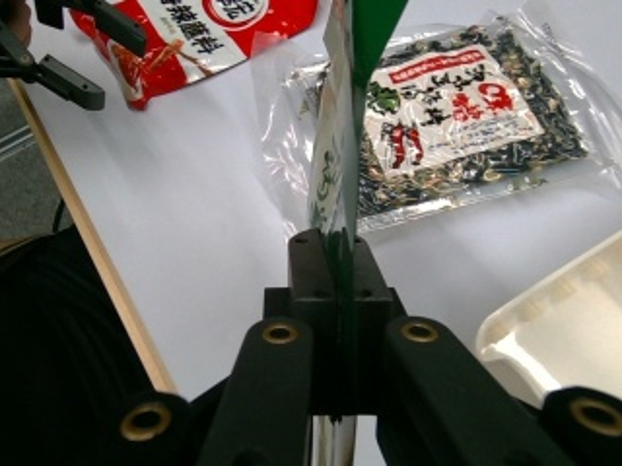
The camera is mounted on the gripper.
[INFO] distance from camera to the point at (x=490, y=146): 12.2 inches
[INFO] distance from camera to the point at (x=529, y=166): 11.9 inches
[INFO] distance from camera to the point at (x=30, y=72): 10.0 inches
